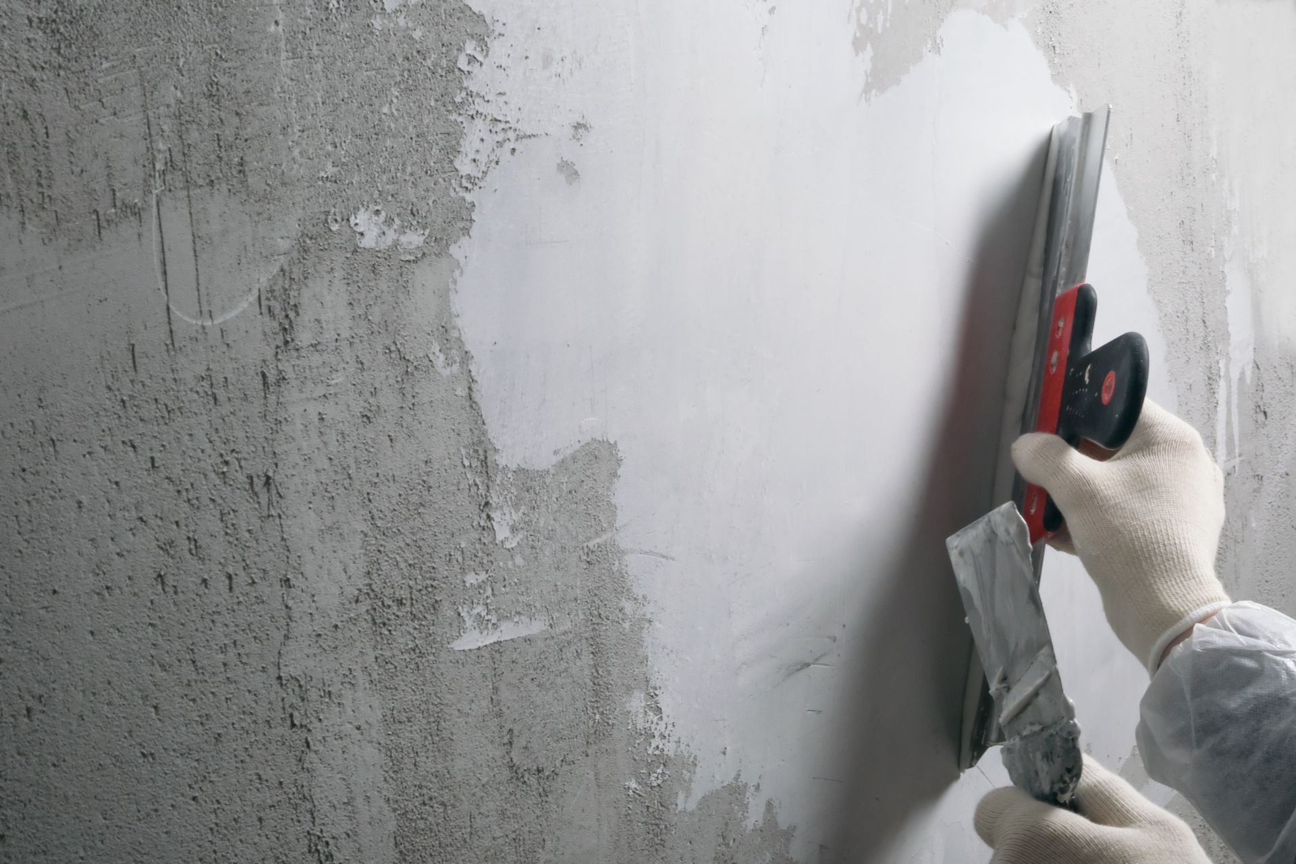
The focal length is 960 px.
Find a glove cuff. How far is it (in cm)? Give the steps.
Position in the image: (1178, 631)
Opposite edges: (1143, 662), (1222, 592)
Apparent span = sqrt((1222 - 1143)^2 + (662 - 592)^2) = 106 px
Actual span ≈ 5.8 cm
Distance from the camera = focal length * actual span / apparent span = 960 * 5.8 / 106 = 52.5 cm
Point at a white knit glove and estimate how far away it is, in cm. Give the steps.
Position in the image: (1139, 525)
Opposite edges: (1111, 457), (1183, 628)
Apparent span = sqrt((1183 - 1111)^2 + (628 - 457)^2) = 186 px
Actual span ≈ 10.9 cm
Distance from the camera = focal length * actual span / apparent span = 960 * 10.9 / 186 = 56.3 cm
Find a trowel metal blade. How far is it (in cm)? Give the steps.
Position in the image: (1027, 345)
Opposite edges: (964, 765), (1078, 117)
Apparent span = sqrt((1078 - 964)^2 + (765 - 117)^2) = 658 px
Actual span ≈ 49.0 cm
Distance from the camera = focal length * actual span / apparent span = 960 * 49.0 / 658 = 71.5 cm
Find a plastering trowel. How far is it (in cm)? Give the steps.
Position in the image: (1029, 511)
Opposite edges: (1014, 781), (1091, 113)
Apparent span = sqrt((1091 - 1014)^2 + (781 - 113)^2) = 672 px
Actual span ≈ 44.1 cm
Distance from the camera = focal length * actual span / apparent span = 960 * 44.1 / 672 = 63.0 cm
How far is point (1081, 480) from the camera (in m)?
0.586
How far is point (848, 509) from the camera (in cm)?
68.7
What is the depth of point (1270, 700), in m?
0.492
